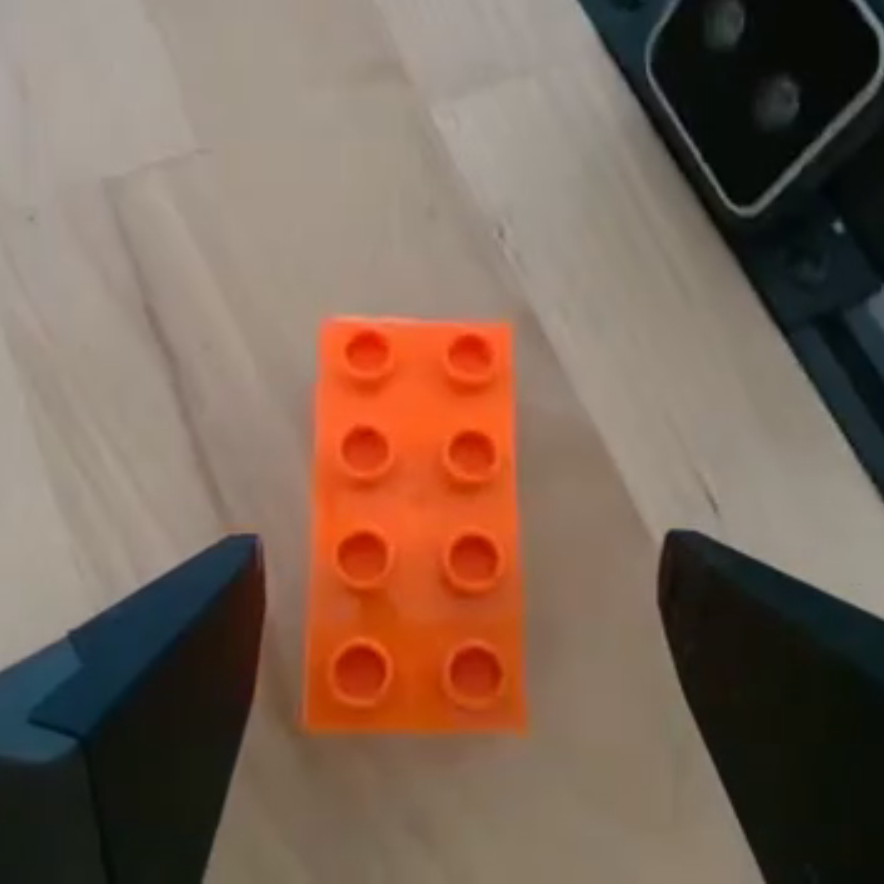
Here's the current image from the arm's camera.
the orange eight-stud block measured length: 6.2cm
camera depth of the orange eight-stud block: 12.1cm
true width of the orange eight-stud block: 3.1cm
